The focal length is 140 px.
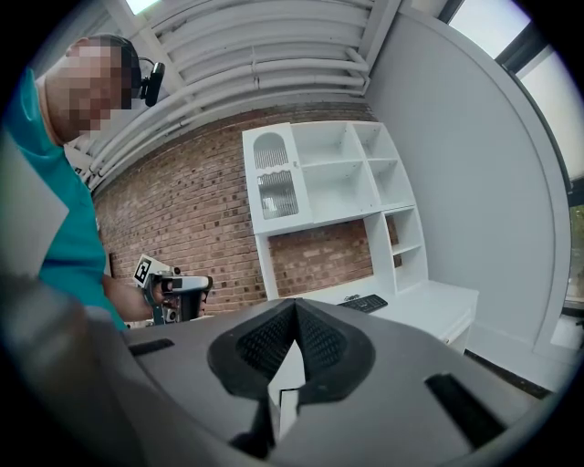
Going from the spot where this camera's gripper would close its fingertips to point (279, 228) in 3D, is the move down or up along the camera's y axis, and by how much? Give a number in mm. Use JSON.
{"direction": "up", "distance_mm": 75}

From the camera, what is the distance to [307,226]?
2.593 feet

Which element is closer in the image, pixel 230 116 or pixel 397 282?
pixel 397 282

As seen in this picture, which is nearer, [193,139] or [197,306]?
[197,306]

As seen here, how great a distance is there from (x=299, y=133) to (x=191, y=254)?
1239 mm

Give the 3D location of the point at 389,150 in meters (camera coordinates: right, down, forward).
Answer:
(0.680, -0.591, 0.797)

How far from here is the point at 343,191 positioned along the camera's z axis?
37.90 inches

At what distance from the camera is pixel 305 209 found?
67.9cm

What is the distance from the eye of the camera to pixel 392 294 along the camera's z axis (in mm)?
692

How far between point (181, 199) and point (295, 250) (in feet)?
3.633

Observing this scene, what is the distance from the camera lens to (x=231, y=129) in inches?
42.75

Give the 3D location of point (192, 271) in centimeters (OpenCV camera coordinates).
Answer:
(-83.8, 31.7, 97.4)

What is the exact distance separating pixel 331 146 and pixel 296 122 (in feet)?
1.506

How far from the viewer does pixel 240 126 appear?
109.0 centimetres

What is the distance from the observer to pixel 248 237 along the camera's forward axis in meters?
0.999

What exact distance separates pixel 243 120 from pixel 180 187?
879 millimetres

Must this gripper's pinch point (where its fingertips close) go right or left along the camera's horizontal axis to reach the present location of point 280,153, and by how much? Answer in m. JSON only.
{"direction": "left", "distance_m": 0.071}

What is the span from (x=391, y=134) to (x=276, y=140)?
3.844 feet

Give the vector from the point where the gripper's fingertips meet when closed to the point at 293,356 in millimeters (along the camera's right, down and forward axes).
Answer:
(2, 448, 347)

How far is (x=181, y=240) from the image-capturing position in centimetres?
99.2

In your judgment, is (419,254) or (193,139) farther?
(193,139)

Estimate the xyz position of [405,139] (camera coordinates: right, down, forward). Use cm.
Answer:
(97.5, -82.6, 88.1)

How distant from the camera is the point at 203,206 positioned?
1.016m

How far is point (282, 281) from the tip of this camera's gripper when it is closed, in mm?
928

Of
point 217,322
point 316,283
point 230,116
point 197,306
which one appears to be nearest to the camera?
point 217,322

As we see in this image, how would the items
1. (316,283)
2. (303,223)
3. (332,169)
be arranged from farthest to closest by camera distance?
1. (316,283)
2. (332,169)
3. (303,223)

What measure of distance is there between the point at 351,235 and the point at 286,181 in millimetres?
636
